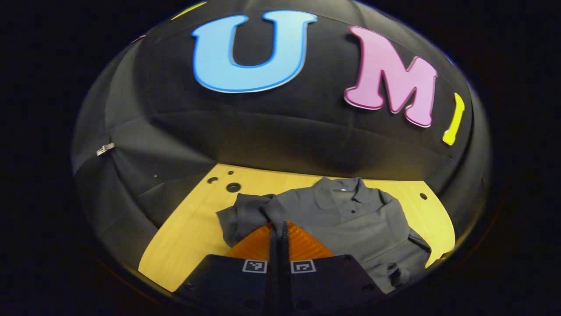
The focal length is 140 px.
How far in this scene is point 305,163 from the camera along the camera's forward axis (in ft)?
1.535

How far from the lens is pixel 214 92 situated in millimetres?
304

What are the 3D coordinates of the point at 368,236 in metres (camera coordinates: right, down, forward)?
(0.232, 0.224, 0.263)

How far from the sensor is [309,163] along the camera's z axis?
46.9 cm

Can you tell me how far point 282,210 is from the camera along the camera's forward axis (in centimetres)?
15.6

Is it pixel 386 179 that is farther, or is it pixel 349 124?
pixel 386 179

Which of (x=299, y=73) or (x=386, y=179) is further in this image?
(x=386, y=179)

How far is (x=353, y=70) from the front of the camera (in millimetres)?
225

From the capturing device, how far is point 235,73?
26.2cm

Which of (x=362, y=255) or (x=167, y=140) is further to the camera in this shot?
(x=167, y=140)

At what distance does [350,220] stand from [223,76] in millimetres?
542

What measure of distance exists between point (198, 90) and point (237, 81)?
0.427 ft

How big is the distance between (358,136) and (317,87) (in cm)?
19.1

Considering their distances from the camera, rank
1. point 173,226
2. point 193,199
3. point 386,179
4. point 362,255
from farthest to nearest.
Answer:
1. point 386,179
2. point 193,199
3. point 173,226
4. point 362,255

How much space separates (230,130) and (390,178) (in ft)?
2.188

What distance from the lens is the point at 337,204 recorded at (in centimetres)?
37.9

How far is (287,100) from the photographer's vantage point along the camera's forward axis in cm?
30.8

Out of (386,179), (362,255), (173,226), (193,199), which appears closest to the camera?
(362,255)

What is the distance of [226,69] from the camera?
0.832 feet

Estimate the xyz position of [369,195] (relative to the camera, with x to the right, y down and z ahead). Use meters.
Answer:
(0.309, 0.132, 0.400)

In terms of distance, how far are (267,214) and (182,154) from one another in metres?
0.522

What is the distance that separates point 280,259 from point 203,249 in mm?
283

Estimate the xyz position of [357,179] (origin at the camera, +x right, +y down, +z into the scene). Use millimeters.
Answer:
(291, 78, 467)
